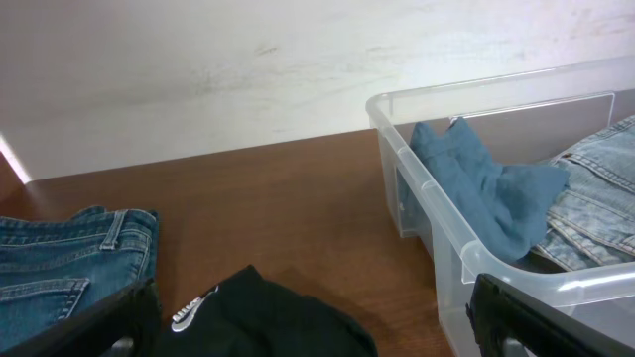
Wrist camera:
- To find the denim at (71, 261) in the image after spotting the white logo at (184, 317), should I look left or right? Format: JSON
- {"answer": "left"}
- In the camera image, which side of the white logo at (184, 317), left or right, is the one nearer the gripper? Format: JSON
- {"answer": "right"}
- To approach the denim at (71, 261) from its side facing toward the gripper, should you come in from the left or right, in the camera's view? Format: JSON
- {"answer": "right"}
